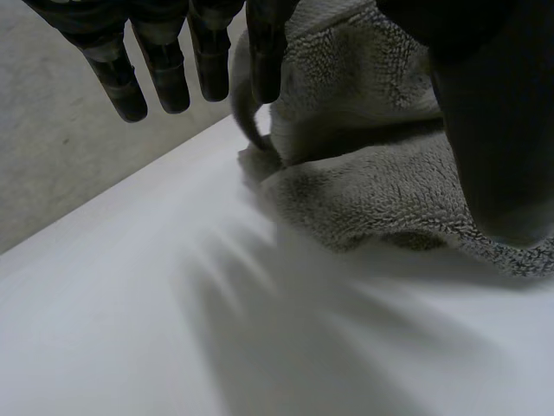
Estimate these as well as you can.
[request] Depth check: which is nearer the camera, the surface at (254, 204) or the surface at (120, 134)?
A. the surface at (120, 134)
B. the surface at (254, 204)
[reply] B
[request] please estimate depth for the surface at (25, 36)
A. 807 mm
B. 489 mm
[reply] B
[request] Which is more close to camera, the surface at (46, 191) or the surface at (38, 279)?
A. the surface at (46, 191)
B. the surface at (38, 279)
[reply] B
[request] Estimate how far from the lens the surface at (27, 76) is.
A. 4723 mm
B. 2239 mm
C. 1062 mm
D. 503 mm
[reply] D
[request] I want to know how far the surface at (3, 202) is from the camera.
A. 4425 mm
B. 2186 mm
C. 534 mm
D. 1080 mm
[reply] C
